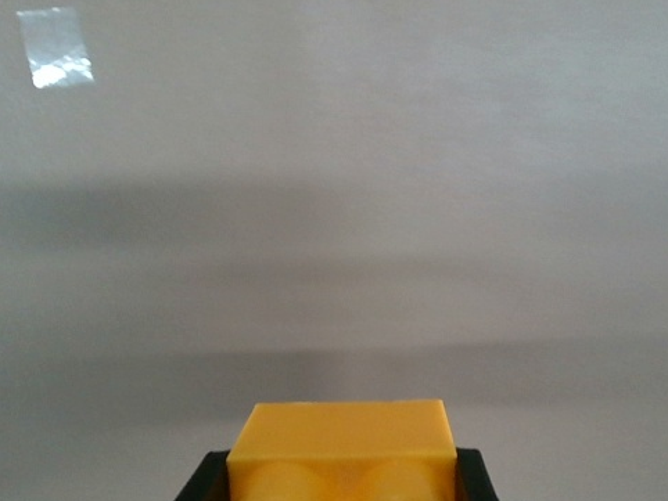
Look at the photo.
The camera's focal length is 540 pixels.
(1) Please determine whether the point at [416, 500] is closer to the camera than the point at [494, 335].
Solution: yes
